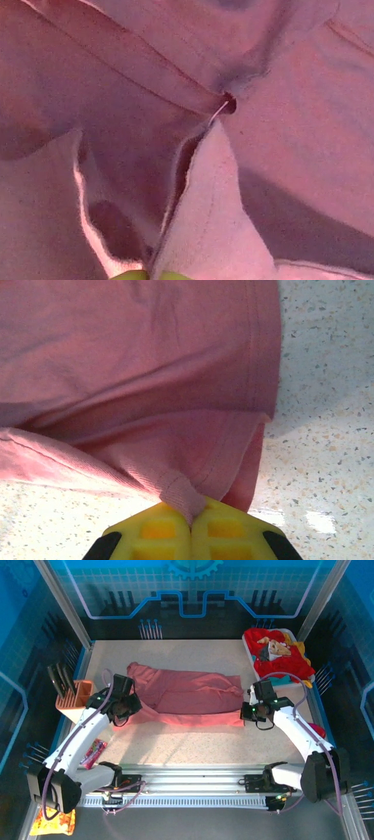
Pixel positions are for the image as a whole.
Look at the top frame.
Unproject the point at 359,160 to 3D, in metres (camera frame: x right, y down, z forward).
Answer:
(0.124, 0.015, 0.303)

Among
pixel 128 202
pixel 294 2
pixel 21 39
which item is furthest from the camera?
pixel 294 2

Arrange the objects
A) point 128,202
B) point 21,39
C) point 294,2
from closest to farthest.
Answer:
point 21,39
point 128,202
point 294,2

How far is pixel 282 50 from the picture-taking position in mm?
276

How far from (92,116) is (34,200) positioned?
0.06 meters

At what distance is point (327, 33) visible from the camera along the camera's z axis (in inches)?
11.38

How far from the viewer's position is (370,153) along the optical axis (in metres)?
0.31

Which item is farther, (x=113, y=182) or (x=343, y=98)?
(x=343, y=98)

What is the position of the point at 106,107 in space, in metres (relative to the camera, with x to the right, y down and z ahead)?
(-0.048, -0.019, 0.233)

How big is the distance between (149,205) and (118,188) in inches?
0.85

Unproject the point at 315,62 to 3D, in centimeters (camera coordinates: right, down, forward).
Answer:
(8.8, -5.3, 28.6)

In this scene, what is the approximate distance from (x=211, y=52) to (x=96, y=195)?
0.12m

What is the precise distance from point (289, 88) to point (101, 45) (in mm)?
130

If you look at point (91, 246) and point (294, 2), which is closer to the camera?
point (91, 246)

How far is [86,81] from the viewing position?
22.9cm

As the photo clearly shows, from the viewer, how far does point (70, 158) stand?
21.9 cm

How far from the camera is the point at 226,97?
260mm

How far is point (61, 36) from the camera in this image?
0.731ft

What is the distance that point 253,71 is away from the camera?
0.27 metres

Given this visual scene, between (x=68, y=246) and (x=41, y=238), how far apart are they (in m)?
0.01

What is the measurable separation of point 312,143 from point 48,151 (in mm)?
179

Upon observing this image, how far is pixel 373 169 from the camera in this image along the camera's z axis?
0.31 meters
